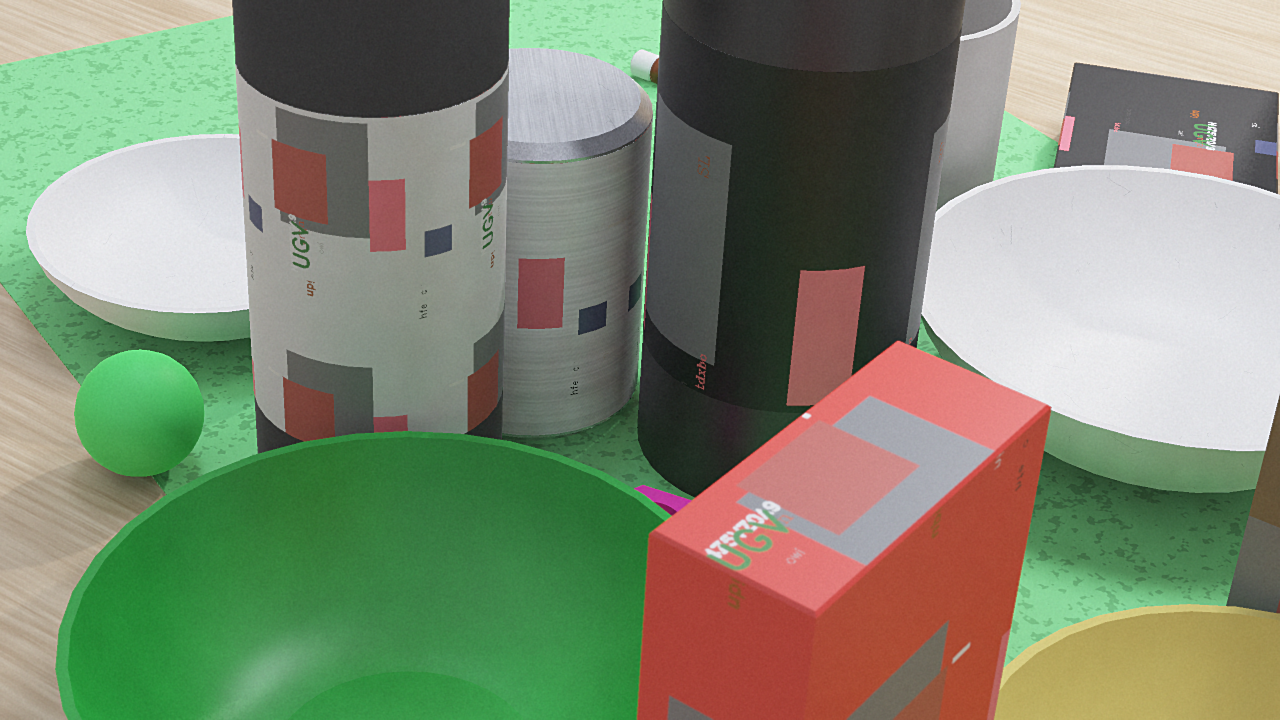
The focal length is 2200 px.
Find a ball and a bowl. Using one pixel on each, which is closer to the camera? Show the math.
Ball: at (139, 413), depth: about 67.1 cm
Bowl: at (1121, 315), depth: about 79.3 cm
Depths: 67.1 < 79.3
Closer: ball
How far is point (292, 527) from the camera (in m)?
0.627
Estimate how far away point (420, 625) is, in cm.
63.0
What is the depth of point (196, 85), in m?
0.924
